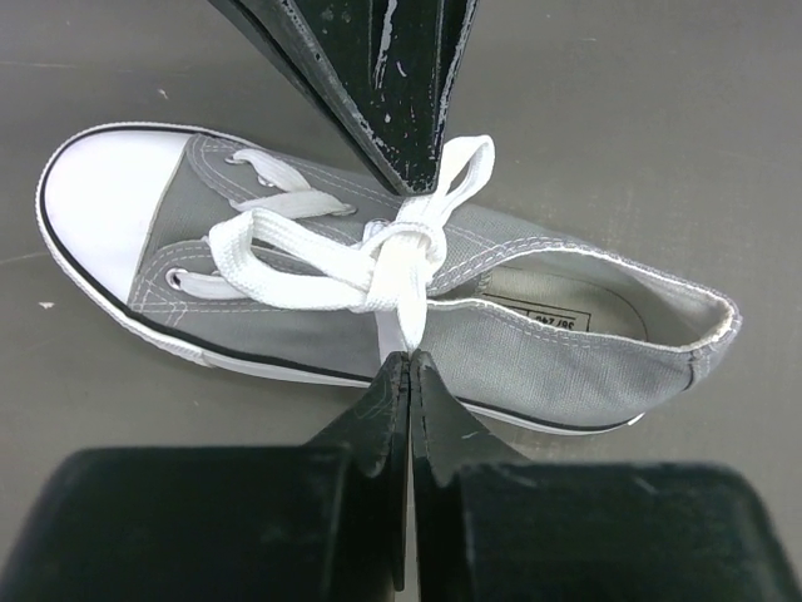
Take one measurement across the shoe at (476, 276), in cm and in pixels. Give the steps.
Physical size ≈ 24.3 cm
Endpoints: (37, 191), (739, 327)
Apparent size = √((739 - 37)² + (327 - 191)²) = 715 px
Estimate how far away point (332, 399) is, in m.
0.208
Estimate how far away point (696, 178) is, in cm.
22.6
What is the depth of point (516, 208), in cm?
22.4
